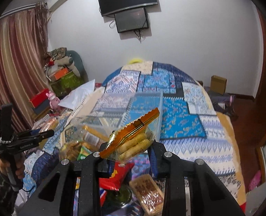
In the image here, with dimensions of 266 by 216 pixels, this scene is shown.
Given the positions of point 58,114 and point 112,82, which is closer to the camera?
point 112,82

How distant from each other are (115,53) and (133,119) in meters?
1.305

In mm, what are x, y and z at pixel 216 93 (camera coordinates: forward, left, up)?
(977, -993, 171)

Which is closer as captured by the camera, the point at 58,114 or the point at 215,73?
the point at 58,114

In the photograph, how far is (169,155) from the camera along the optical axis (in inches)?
3.00

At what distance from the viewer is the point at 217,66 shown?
102.9cm

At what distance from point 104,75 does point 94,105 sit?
4.175 feet

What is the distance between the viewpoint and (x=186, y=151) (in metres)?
0.222

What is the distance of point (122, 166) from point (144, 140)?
13.4cm

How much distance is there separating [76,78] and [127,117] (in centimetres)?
152.9

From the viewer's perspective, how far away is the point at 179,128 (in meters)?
0.284

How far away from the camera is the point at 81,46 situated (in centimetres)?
137.7

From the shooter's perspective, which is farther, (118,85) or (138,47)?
(138,47)

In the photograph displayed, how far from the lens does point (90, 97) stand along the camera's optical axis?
0.538 meters

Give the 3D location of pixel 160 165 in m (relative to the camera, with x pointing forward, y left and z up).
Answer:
(0.069, -0.021, -0.043)

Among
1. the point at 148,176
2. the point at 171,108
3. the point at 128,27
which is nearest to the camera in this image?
the point at 148,176

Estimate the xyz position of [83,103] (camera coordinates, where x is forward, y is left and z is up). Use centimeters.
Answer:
(52.2, 26.0, 2.4)

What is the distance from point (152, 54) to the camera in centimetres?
124.6

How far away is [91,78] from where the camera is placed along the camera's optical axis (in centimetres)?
171.5

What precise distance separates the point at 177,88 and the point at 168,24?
1.023 m

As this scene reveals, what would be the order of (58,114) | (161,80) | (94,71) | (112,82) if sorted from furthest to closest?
(94,71) > (58,114) > (112,82) > (161,80)

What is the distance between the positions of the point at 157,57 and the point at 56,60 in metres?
1.646

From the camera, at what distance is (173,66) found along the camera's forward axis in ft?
2.141
